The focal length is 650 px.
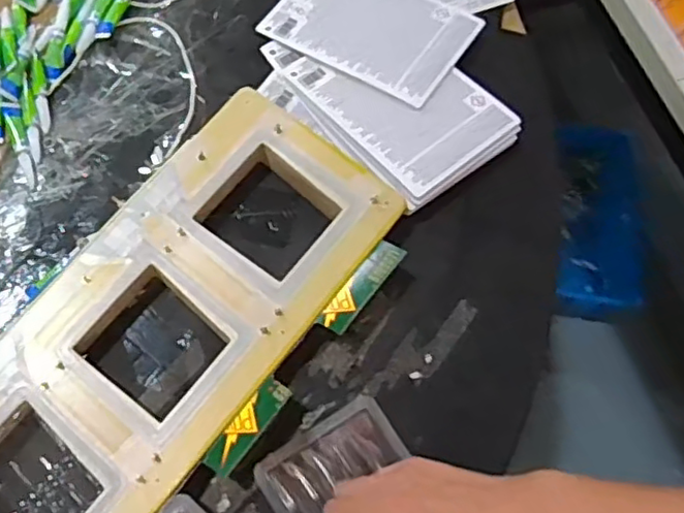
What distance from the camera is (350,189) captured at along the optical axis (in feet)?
1.738

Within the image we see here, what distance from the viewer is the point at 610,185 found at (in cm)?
144.4

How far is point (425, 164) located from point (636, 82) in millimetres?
278

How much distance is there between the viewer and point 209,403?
46.3 centimetres

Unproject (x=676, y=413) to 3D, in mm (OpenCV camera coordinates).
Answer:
(580, 282, 1386)

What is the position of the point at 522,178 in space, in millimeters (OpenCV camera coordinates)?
(142, -67, 594)

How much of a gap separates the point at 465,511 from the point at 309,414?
135mm

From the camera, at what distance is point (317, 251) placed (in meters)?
0.514

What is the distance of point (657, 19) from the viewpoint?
0.674 m

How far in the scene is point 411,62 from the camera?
585 millimetres

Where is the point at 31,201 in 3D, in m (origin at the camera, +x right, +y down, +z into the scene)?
(-0.266, -0.046, 0.517)

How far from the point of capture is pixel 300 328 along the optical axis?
491 mm

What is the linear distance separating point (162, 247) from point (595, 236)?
1148 mm

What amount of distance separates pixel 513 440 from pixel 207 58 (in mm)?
403

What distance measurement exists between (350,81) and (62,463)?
38.8 cm

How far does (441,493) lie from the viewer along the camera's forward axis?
0.430 meters

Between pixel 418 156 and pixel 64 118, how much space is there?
307 mm

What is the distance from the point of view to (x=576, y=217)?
4.835ft
